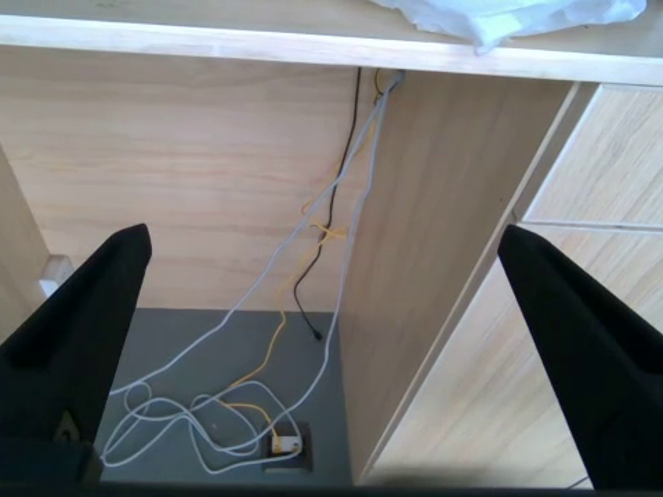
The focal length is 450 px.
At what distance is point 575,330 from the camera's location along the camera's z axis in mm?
101

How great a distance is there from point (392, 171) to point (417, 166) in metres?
0.12

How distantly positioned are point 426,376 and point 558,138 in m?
0.35

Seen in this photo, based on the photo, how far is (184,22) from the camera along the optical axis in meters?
0.27

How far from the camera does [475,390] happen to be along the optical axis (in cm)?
62.9

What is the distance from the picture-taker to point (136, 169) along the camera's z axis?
0.90 metres

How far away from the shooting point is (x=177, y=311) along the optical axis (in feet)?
3.95

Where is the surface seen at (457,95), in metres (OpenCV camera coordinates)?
(0.144, -0.173, 0.545)

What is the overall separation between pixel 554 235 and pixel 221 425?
0.86m

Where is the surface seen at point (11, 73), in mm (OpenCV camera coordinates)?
(-541, -296, 748)

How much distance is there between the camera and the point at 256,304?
1223 millimetres

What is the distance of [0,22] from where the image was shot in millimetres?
258

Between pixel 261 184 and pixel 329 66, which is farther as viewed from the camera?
pixel 261 184

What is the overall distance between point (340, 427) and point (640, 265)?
780 millimetres

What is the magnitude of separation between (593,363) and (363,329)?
0.85 metres

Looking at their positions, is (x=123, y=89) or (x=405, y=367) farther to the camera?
(x=123, y=89)

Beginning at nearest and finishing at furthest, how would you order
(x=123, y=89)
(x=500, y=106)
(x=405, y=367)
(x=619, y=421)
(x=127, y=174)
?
(x=619, y=421) → (x=500, y=106) → (x=405, y=367) → (x=123, y=89) → (x=127, y=174)

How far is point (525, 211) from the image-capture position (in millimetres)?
401

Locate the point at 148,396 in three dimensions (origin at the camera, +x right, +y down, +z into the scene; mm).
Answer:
(-431, 352, 1053)

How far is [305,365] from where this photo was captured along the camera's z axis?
3.770ft

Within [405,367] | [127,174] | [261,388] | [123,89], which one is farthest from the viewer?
[261,388]

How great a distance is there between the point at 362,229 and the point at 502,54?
68.7 centimetres

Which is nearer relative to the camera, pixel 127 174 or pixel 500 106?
pixel 500 106
